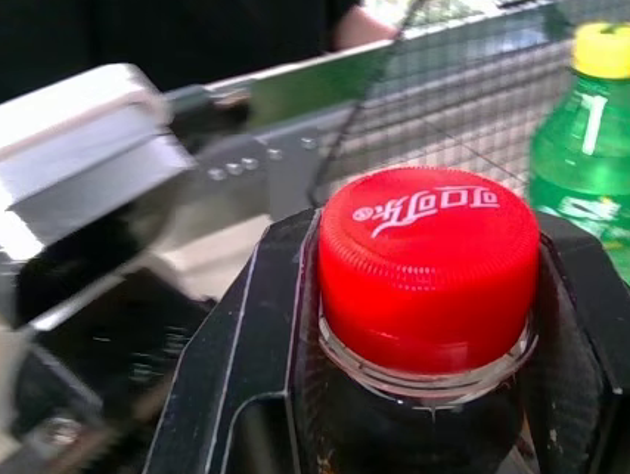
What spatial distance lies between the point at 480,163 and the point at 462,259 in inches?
16.95

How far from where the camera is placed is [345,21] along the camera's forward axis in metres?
0.94

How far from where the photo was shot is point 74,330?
13.6 cm

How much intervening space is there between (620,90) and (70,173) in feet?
0.69

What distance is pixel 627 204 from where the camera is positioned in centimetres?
23.8

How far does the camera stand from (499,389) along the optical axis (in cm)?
7.7

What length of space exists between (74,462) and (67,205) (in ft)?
0.18

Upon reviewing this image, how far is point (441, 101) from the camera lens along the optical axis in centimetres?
45.5

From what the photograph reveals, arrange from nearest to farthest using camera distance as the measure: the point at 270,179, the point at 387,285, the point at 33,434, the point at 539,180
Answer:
the point at 387,285 → the point at 33,434 → the point at 539,180 → the point at 270,179

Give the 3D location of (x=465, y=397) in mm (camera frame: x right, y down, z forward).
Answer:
(19, 21, 75)

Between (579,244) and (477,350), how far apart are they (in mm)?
21

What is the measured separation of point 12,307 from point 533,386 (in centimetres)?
9.8

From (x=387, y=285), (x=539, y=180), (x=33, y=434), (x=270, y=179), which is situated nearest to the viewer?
(x=387, y=285)

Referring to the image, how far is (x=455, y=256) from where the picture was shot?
2.74 inches

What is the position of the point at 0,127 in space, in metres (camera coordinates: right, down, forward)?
(-0.054, -0.019, 0.103)

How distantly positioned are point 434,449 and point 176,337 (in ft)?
0.25

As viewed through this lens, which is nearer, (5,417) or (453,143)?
(5,417)

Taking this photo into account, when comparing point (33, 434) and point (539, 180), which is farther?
point (539, 180)

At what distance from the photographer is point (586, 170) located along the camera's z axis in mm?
236

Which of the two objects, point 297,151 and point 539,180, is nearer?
point 539,180

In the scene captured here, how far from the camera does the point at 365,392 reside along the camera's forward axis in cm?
7.8

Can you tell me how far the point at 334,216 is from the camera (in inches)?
3.10

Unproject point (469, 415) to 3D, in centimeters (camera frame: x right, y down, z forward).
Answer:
(2.1, 2.4, 7.7)
